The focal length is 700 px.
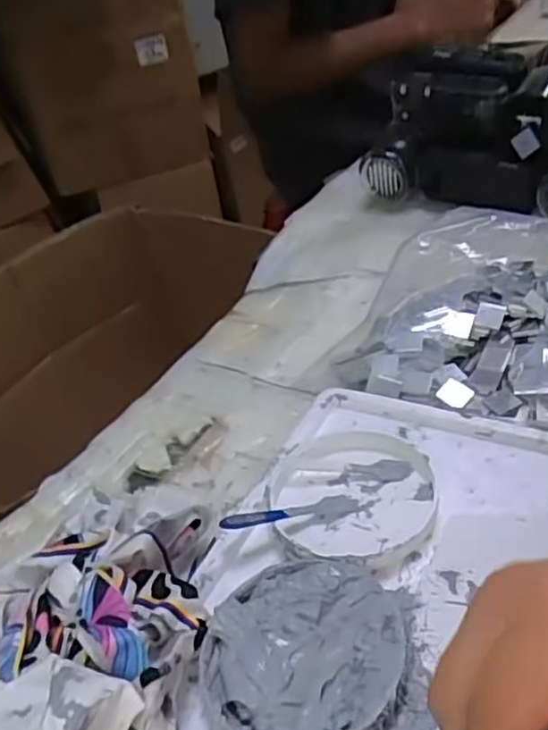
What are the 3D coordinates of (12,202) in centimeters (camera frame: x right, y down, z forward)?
(-56.6, -35.1, 160.1)

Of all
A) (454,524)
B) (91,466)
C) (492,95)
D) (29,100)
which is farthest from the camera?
(29,100)

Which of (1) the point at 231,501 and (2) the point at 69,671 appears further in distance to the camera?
(1) the point at 231,501

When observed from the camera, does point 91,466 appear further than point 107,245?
No

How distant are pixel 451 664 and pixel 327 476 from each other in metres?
0.208

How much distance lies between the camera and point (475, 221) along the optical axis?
0.541 m

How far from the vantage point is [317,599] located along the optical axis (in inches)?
13.73

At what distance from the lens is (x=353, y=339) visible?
54.9cm

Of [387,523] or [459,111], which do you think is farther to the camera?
[459,111]

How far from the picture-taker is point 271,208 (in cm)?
116.7

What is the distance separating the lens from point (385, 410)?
47.2 centimetres

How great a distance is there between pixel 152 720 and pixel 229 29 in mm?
896

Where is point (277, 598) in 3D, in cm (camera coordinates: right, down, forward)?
(0.2, 12.0, 35.5)

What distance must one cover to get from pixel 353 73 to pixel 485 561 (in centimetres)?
78.8

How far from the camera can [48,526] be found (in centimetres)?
46.5

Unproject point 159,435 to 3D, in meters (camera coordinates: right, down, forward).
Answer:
(-0.083, 0.052, 0.522)

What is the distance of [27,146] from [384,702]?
60.78 inches

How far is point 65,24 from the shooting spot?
4.610ft

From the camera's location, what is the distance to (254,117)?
3.330 ft

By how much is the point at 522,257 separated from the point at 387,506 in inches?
9.90

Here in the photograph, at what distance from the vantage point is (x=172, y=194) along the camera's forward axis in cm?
174.2

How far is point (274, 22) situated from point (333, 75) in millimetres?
136

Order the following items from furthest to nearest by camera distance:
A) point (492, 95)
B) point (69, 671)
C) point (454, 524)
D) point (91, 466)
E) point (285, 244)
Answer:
point (285, 244) > point (492, 95) > point (91, 466) > point (454, 524) > point (69, 671)
